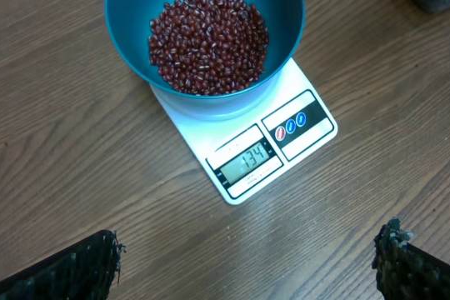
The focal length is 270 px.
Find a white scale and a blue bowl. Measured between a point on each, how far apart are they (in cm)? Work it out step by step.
White scale: pixel (252, 133), depth ~ 29.3 cm
Blue bowl: pixel (129, 13), depth ~ 24.4 cm
Offset in the image plane ~ 15.4 cm
Depth offset = 29.3 - 24.4 = 4.9 cm
Straight-line distance = sqrt(offset in the image plane**2 + depth offset**2) = sqrt(15.4**2 + 4.9**2) = 16.2 cm
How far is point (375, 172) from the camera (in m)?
0.319
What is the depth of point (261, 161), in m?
0.294
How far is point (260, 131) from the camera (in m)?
0.295
